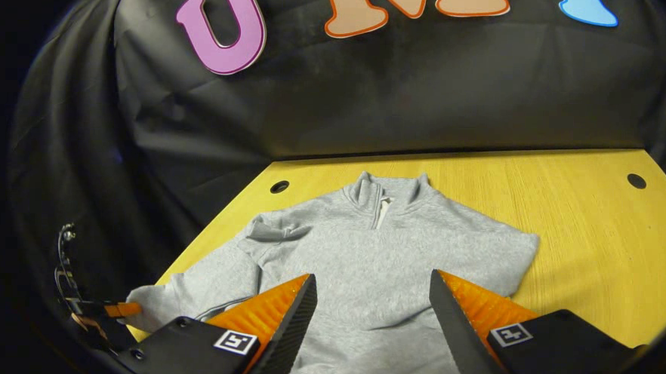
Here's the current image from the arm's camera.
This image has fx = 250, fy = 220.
[INFO] depth reading for the spot at (x=450, y=10) (centimetres): 29.5
[INFO] range the spot at (x=517, y=331) to the spot at (x=450, y=10) (centimetres): 51.8
[INFO] the spot at (x=288, y=271) observed depth (centimetres): 37.4
[INFO] the spot at (x=333, y=34) observed depth (centimetres): 39.7
[INFO] the spot at (x=501, y=127) distance from viewpoint (centimetres): 41.4
[INFO] depth of the spot at (x=278, y=99) (centimetres): 55.3
[INFO] farther from lens, the spot at (x=324, y=312) or the spot at (x=517, y=331): spot at (x=324, y=312)
